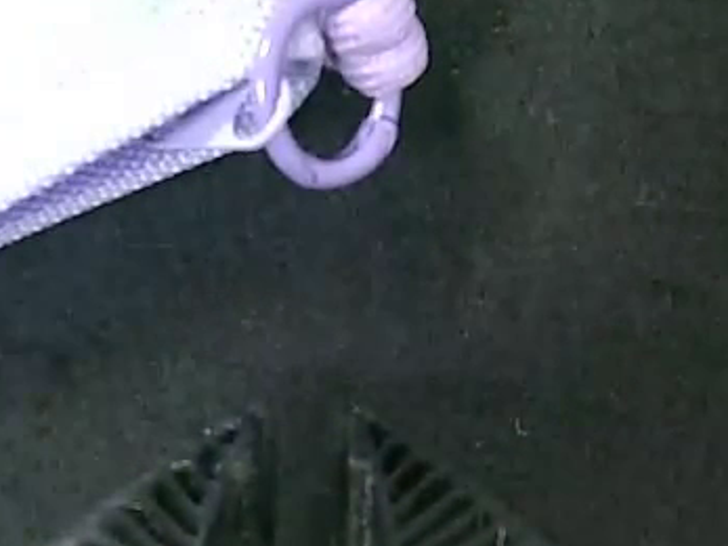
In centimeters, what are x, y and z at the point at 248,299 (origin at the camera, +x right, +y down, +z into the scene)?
(-1.8, 0.4, 14.7)

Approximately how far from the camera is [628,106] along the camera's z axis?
0.151m

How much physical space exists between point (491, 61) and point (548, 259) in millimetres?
33

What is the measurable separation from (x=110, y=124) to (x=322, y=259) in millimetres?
42

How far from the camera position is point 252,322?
0.147 metres

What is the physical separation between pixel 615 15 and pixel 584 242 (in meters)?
0.037

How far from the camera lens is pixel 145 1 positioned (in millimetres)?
145

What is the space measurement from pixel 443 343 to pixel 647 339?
0.105 feet

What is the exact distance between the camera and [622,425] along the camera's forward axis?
0.146 m

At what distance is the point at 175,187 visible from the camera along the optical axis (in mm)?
149

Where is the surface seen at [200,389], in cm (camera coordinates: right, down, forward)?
(-2.5, 1.8, 14.5)

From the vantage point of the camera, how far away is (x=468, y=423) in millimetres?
143

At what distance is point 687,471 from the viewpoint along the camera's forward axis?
0.145 meters

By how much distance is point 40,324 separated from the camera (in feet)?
0.479

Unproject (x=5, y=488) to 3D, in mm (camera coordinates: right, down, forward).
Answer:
(-55, 33, 143)

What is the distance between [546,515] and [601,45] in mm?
75

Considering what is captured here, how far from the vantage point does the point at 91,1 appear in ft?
0.474

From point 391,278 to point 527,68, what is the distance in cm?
4.0
